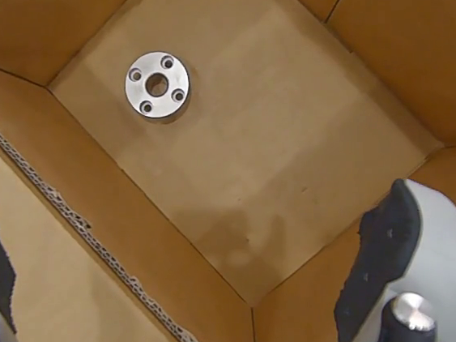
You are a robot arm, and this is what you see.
Which side of the image centre has room free of the round metal flange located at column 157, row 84, left or right? Answer: right
Is it true that the round metal flange is anywhere but the left half of the image? Answer: no
